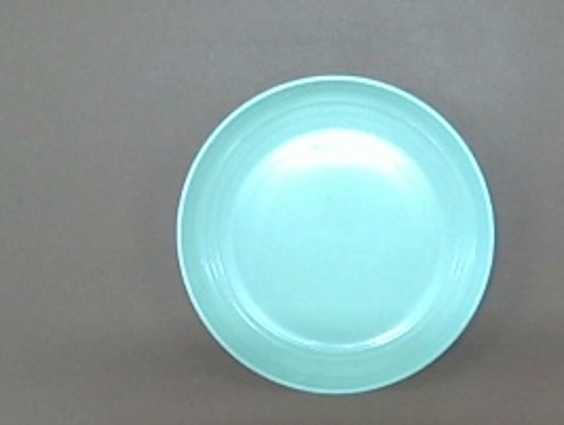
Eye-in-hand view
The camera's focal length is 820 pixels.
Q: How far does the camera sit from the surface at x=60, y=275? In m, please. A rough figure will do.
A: 0.56 meters
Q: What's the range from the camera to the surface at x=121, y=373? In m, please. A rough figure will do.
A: 0.56 meters
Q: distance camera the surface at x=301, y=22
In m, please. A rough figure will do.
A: 0.53 meters
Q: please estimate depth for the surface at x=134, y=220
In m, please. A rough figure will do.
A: 0.55 meters
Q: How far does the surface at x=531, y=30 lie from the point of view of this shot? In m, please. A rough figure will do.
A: 0.52 meters
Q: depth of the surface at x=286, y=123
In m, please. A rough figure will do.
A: 0.53 meters
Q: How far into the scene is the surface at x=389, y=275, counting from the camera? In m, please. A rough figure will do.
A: 0.53 meters
